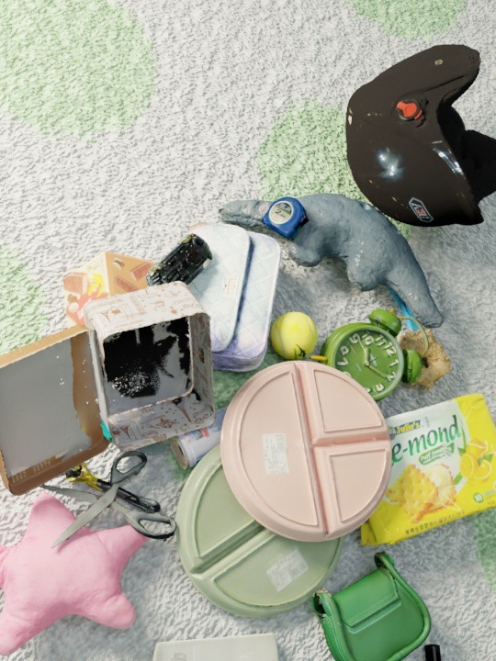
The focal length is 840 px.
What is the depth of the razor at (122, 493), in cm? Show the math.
Edge pixels: (66, 471), (160, 511)
Physical size across the line of sight ~ 12.4 cm
Apparent size = sqrt((160 - 66)**2 + (511 - 471)**2) = 102 px
Distance = focal length * physical size / apparent size = 840 * 12.4 / 102 = 102.1 cm
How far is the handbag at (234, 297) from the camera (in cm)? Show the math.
Edge pixels: (235, 225), (233, 371)
Physical size across the line of sight ~ 19.5 cm
Apparent size = sqrt((235 - 233)**2 + (371 - 225)**2) = 146 px
Distance = focal length * physical size / apparent size = 840 * 19.5 / 146 = 112.2 cm
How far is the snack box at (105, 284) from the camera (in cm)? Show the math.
Edge pixels: (66, 315), (153, 262)
Physical size across the line of sight ~ 12.6 cm
Apparent size = sqrt((153 - 66)**2 + (315 - 262)**2) = 102 px
Distance = focal length * physical size / apparent size = 840 * 12.6 / 102 = 103.8 cm
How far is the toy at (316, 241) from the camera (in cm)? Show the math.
Edge pixels: (218, 210), (443, 318)
Physical size across the line of sight ~ 35.5 cm
Apparent size = sqrt((443 - 218)**2 + (318 - 210)**2) = 250 px
Distance = focal length * physical size / apparent size = 840 * 35.5 / 250 = 119.3 cm
